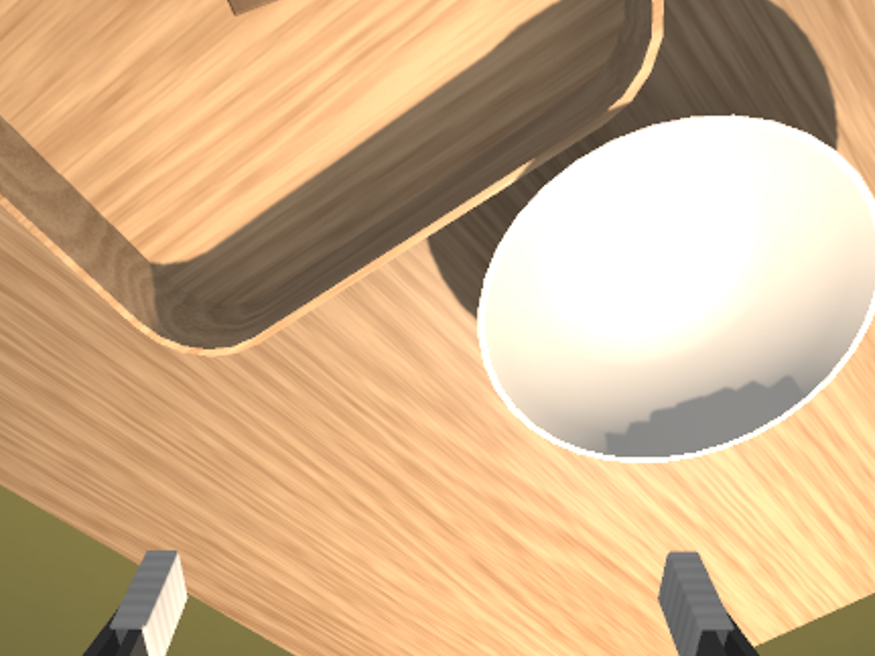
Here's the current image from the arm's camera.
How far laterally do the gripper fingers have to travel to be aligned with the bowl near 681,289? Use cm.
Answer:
12.6 centimeters right to line up with the bowl near 681,289.
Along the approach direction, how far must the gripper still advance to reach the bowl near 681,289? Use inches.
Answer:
About 8.3 inches, forward only.
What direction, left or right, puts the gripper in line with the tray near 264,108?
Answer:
Pretty sure it's left.
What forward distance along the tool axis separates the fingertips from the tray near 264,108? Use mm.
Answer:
Roughly 201 millimeters ahead of the tips.
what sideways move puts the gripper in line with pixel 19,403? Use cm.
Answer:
Maybe 22.2 centimeters left.
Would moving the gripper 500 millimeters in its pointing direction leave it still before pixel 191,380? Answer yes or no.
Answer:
no
